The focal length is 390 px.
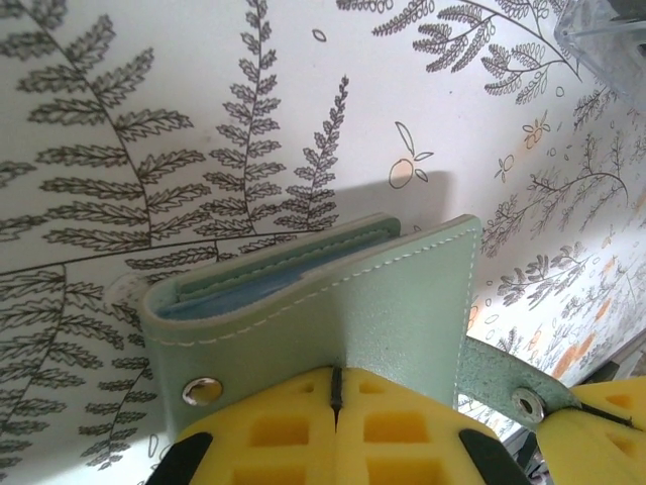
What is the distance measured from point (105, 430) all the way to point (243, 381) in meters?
0.032

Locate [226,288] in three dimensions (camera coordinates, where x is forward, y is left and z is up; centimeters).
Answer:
(7.8, 2.0, -0.9)

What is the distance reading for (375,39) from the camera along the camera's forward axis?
0.079 meters

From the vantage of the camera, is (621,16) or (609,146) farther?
(609,146)

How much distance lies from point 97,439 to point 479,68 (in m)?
0.124

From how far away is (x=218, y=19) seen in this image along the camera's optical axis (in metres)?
0.060

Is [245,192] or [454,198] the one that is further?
[454,198]

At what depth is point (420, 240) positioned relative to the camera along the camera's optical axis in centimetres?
9.0

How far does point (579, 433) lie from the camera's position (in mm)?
97

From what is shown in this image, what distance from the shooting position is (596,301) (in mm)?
291

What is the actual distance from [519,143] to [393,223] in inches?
2.39

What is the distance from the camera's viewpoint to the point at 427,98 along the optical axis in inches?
3.75

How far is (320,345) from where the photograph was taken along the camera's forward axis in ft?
0.271

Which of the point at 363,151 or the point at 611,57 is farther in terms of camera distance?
the point at 611,57

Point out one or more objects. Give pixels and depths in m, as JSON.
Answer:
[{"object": "blue-grey pocket", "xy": [243, 288], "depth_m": 0.078}, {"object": "snap stud", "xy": [203, 388], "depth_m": 0.070}]

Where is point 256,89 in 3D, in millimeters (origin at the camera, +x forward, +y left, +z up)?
(69, 12, 27)

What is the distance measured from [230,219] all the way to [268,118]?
20 millimetres

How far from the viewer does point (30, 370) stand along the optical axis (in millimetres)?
65
